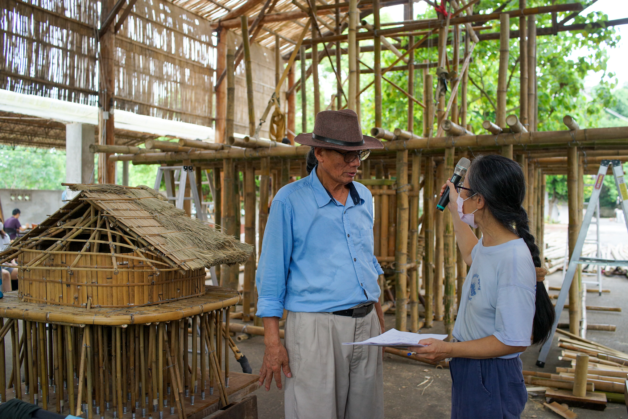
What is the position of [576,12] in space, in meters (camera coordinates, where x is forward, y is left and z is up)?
(6.93, -3.84, 2.87)

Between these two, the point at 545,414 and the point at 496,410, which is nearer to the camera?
the point at 496,410

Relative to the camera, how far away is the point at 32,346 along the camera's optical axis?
287 centimetres

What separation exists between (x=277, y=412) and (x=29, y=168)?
90.0 feet

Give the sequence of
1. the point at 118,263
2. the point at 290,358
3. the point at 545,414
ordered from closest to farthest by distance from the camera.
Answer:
the point at 290,358 < the point at 118,263 < the point at 545,414

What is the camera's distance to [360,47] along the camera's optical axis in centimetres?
876

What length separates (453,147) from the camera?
484 cm

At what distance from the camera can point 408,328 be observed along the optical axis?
6.06 metres

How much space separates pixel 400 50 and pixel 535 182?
415cm

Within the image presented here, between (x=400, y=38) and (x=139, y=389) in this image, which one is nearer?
(x=139, y=389)

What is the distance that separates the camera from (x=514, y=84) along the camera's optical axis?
1130 cm

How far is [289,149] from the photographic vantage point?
18.0 feet

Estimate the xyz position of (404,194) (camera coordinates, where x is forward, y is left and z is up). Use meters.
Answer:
(5.05, -0.96, 0.15)

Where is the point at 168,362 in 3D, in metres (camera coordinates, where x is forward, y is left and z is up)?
(2.82, 0.86, -0.91)

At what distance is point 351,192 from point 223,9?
10.4m

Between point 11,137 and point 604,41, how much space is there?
497 inches

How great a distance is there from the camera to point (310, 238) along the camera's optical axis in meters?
2.14

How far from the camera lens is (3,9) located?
7.55 metres

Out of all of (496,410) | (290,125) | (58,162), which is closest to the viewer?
(496,410)

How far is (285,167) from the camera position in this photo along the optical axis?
6172mm

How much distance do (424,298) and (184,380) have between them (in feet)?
15.6

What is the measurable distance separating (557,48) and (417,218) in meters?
6.44

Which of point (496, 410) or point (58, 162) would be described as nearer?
point (496, 410)
